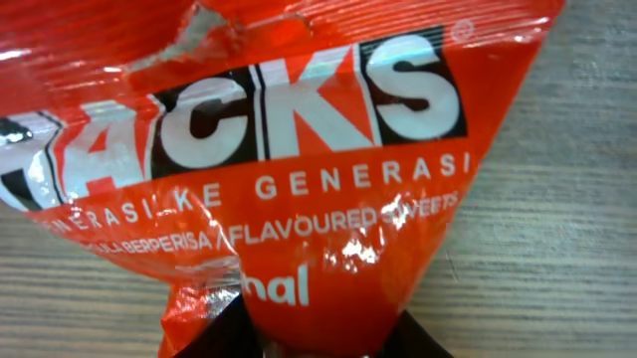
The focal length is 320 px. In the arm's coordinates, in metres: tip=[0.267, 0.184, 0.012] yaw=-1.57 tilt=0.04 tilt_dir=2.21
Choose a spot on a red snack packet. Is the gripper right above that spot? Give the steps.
Red snack packet: at (299, 149)
Spot straight below the gripper: (317, 246)
Gap right in the picture: about -0.003 m
Gap up in the picture: about 0.048 m
Picture right, in the arm's axes = (cos(yaw), sin(yaw)) = (cos(-1.57), sin(-1.57)) = (0.001, -1.000)
Picture up, in the arm's axes = (-sin(yaw), cos(yaw)) = (1.000, 0.001)
Move = gap right * picture right + gap up * picture up = -0.003 * (0.001, -1.000) + 0.048 * (1.000, 0.001) = (0.048, 0.003) m
New position = tip + move = (0.267, 0.184) + (0.048, 0.003) = (0.315, 0.187) m
Distance to move = sqrt(0.048^2 + 0.003^2) = 0.048 m
Lined up (within 0.02 m)? 0.048 >= 0.02, so no
